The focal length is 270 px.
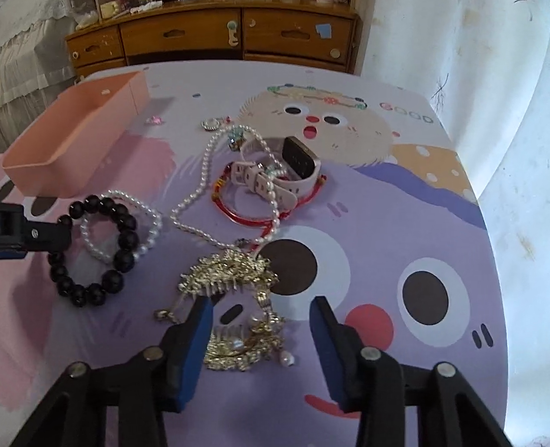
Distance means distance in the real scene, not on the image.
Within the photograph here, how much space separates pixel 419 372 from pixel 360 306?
0.287ft

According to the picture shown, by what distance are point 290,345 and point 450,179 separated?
23.4 cm

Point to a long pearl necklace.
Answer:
(205, 167)

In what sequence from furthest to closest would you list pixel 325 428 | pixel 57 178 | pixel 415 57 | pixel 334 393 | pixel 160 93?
pixel 415 57, pixel 160 93, pixel 57 178, pixel 325 428, pixel 334 393

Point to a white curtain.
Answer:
(499,64)

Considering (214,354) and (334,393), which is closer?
(334,393)

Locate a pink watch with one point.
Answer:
(286, 163)

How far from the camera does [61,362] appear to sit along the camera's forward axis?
114 mm

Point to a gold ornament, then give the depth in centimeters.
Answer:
[234, 273], 16.0 centimeters

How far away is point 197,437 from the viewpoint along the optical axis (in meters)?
0.103

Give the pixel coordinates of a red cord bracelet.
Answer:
(234, 211)

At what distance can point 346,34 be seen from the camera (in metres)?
0.630

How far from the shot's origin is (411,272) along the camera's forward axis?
17.0 cm

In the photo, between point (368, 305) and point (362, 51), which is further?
point (362, 51)

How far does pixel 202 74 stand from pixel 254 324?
370 millimetres

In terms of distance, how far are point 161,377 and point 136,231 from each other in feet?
0.456

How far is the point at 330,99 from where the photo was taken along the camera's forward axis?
312mm

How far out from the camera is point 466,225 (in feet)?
0.654

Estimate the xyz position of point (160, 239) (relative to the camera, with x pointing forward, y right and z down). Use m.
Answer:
(0.177, -0.082, 0.011)

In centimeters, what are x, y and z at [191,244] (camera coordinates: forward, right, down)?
(17.5, -5.7, 1.4)

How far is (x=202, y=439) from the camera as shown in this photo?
10.3 cm

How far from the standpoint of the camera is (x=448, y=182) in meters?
0.232
